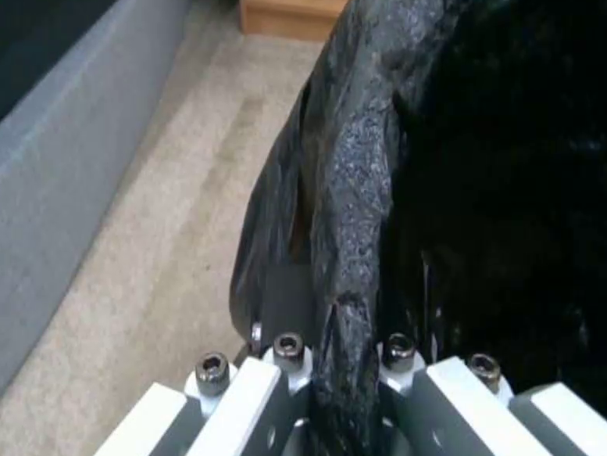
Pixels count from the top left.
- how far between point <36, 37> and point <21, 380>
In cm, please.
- Around 33.8 cm
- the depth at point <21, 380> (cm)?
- Around 48.0 cm
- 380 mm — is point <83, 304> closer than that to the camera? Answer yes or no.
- No
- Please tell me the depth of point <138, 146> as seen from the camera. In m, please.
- Around 0.735 m
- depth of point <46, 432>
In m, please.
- Around 0.446 m
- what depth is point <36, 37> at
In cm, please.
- Around 48.8 cm
